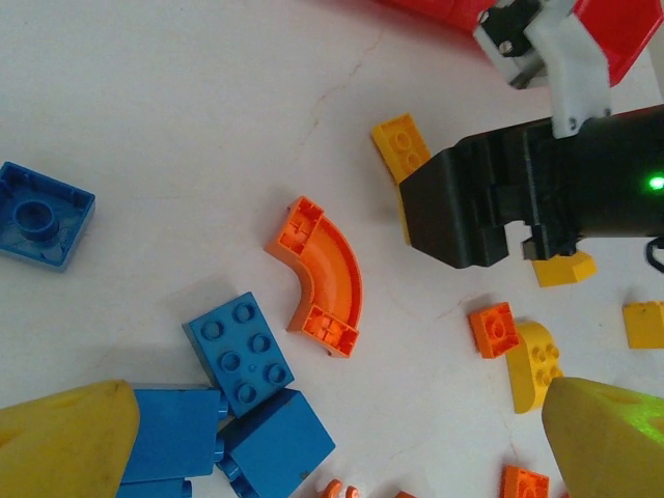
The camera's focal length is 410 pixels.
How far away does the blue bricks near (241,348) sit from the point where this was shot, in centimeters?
18.6
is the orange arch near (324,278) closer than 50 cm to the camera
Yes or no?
Yes.
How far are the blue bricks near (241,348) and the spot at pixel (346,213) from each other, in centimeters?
10.7
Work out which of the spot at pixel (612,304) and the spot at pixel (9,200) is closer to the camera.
spot at pixel (9,200)
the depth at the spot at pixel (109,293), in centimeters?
18.0
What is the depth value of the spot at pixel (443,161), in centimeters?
19.3
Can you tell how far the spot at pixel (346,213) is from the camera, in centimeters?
25.2
